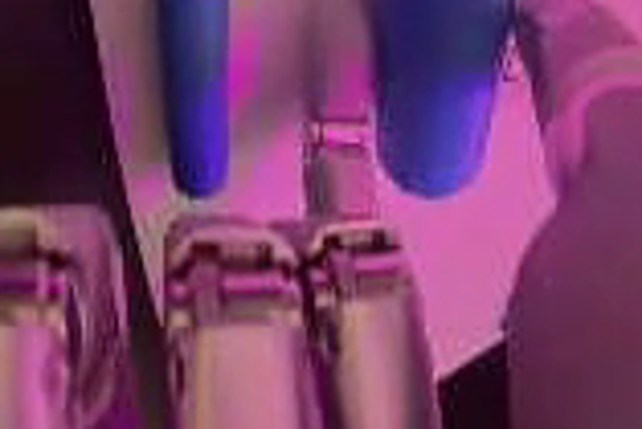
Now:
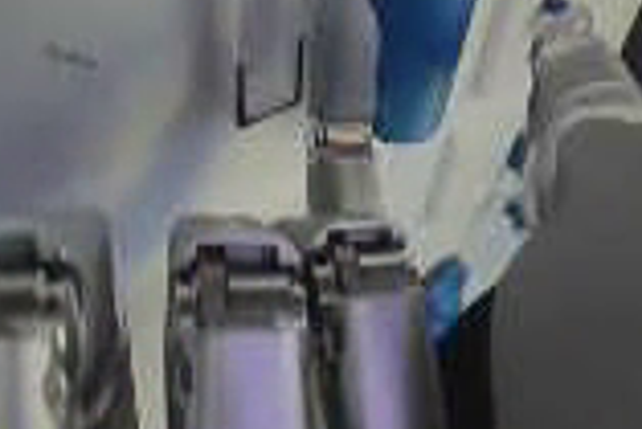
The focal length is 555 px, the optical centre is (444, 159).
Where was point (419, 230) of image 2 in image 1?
hidden
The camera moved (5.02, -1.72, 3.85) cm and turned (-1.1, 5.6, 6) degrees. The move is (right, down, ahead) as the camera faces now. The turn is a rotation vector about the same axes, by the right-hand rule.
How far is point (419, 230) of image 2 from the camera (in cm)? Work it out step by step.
Same point in image 1: hidden, so can't triangulate
Estimated depth ≈ 27.8 cm
